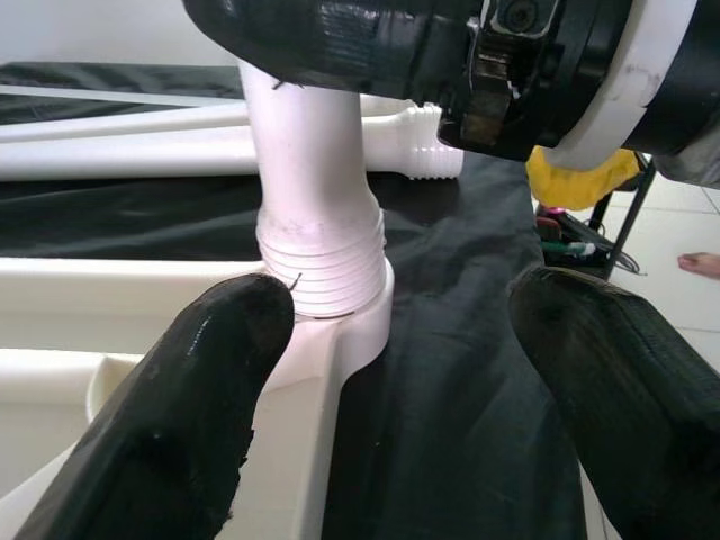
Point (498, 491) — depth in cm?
approximately 18.7 centimetres
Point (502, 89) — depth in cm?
approximately 8.9 centimetres
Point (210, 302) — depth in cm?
approximately 8.1 centimetres
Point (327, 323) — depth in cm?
approximately 20.7 centimetres
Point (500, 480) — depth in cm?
approximately 19.0 centimetres
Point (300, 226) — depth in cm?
approximately 18.6 centimetres
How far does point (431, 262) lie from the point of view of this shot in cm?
approximately 30.7 centimetres
